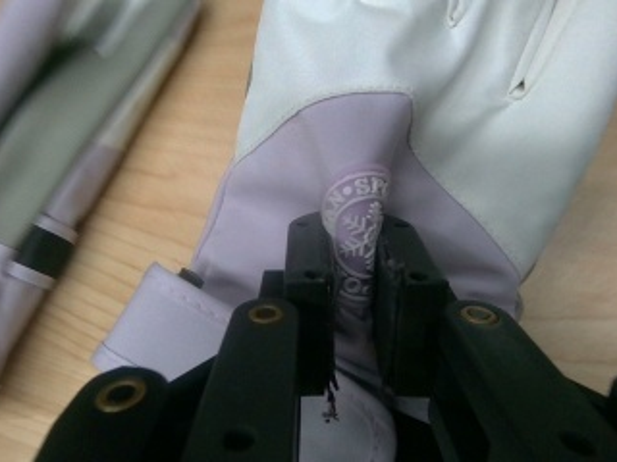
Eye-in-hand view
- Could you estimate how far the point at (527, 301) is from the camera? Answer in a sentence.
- The point at (527, 301) has a depth from the camera of 13.1 cm.
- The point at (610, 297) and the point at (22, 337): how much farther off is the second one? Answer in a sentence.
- Taking the point at (610, 297) as the reference, the point at (22, 337) is farther away by 4.6 cm.
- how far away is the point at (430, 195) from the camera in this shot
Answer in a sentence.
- The distance between the camera and the point at (430, 195) comes out to 10.5 cm.
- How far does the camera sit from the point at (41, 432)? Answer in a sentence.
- Measured from the camera, the point at (41, 432) is 15.4 cm away.
